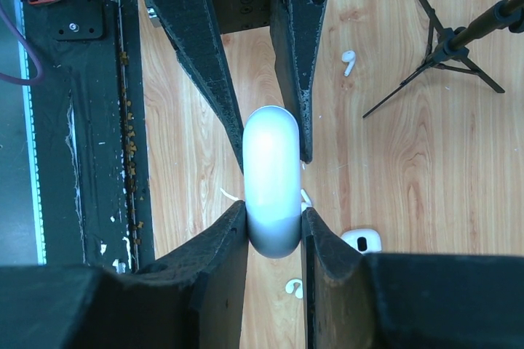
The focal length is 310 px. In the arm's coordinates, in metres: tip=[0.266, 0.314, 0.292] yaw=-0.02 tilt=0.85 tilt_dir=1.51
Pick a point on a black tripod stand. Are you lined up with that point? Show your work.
Black tripod stand: at (510, 14)
Where the gripper would land, going straight down: (275, 210)
Gap right in the image ≈ 0.194 m
Gap up in the image ≈ 0.145 m
Image right, in the arm's axes = (cos(yaw), sin(yaw)) = (cos(-0.02), sin(-0.02)) = (1.000, -0.020)
Image up, in the arm's axes = (-sin(yaw), cos(yaw)) = (0.020, 1.000)
Move = gap right × image right + gap up × image up = 0.194 × (1.000, -0.020) + 0.145 × (0.020, 1.000) = (0.197, 0.141) m
Target = tip + move = (0.266, 0.314) + (0.197, 0.141) = (0.463, 0.455) m
Distance to move = √(0.197² + 0.141²) = 0.242 m
Lined up (within 0.02 m)? 0.242 ≥ 0.02, so no
